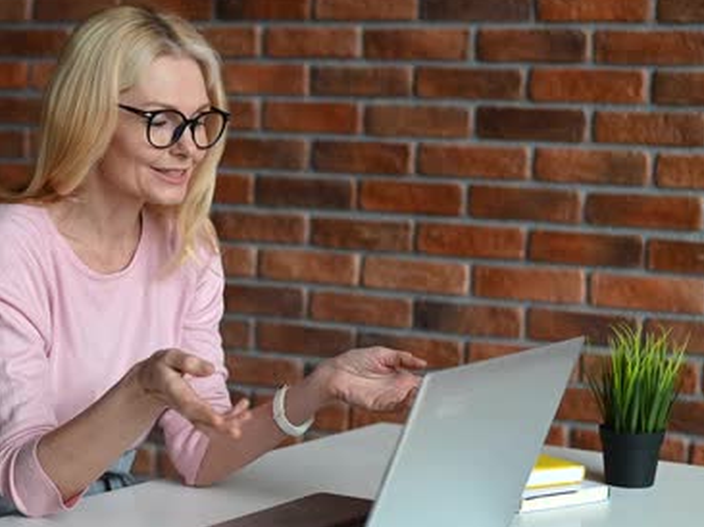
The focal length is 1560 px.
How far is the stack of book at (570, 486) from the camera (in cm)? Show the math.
Opposite edges: (522, 496), (609, 487)
Physical span ≈ 10.9 cm
Span in the image = √((609 − 522)² + (496 − 487)²) = 87 px
Depth = focal length × physical span / span in the image = 1560 × 10.9 / 87 = 195.4 cm
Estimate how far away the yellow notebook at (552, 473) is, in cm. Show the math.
Opposite edges: (529, 474), (585, 474)
Physical span ≈ 7.0 cm
Span in the image = 585 − 529 = 56 px
Depth = focal length × physical span / span in the image = 1560 × 7.0 / 56 = 195.0 cm
